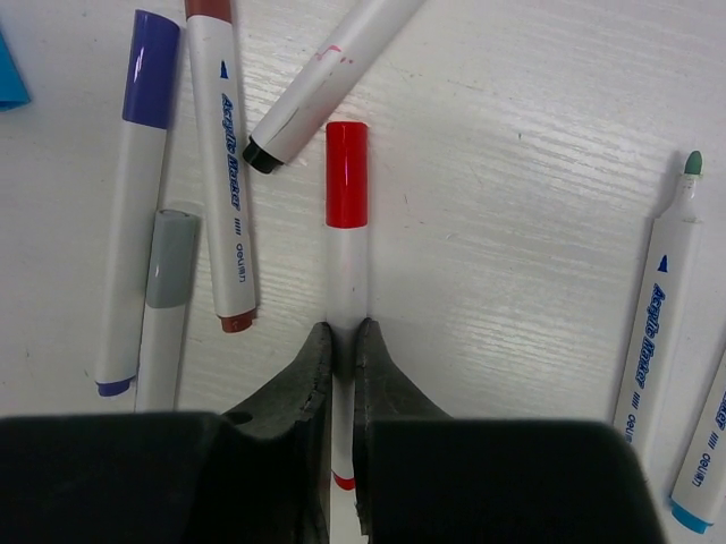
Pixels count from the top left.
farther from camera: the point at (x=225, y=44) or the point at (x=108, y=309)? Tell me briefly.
the point at (x=108, y=309)

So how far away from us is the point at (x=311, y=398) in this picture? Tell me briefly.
Approximately 8.5 cm.

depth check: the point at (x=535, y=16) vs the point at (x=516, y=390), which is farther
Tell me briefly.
Probably the point at (x=516, y=390).

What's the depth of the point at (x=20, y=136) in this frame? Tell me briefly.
Roughly 14.0 cm.

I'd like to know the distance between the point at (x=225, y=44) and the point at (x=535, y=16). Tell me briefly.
8.6 cm or so.

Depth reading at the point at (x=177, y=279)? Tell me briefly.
The point at (x=177, y=279) sits about 14.3 cm away.

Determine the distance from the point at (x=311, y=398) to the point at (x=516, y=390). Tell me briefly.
Best guess: 9.2 cm.

